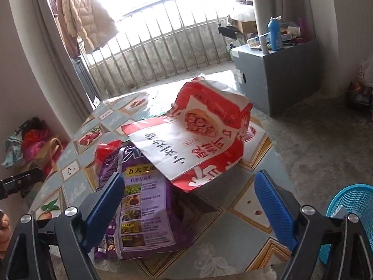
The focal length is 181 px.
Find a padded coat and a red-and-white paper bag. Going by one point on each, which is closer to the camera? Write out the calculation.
Padded coat: pixel (84, 17), depth: about 150.1 cm
Red-and-white paper bag: pixel (193, 135), depth: about 30.6 cm
Comparison: 30.6 < 150.1
Answer: red-and-white paper bag
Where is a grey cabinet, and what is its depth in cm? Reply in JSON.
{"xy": [287, 73], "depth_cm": 96.0}
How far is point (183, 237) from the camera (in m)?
0.187
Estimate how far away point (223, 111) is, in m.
0.280
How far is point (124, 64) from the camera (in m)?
2.335
